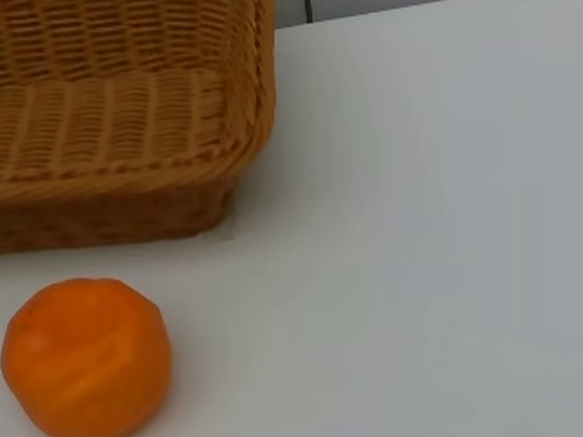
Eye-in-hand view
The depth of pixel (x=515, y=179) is 58 cm.
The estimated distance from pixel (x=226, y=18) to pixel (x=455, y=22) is 14 cm.
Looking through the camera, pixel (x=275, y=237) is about 56 cm away.
